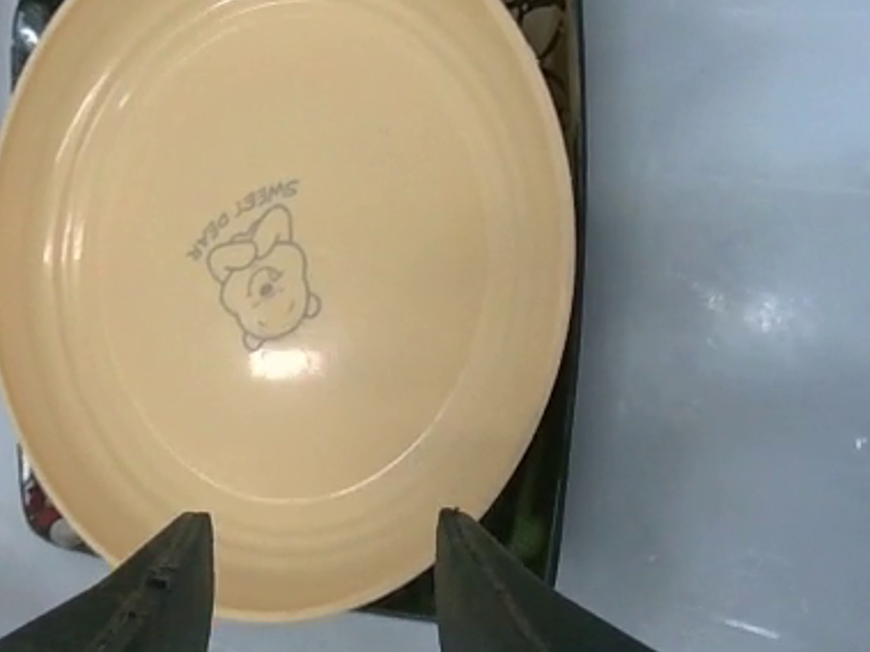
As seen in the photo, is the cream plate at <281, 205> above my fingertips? Yes.
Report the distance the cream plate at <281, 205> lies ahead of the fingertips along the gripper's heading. Still 13.5 centimetres.
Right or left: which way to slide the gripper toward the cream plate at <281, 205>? That's left.
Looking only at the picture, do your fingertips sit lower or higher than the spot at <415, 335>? The fingertips are lower in the picture.
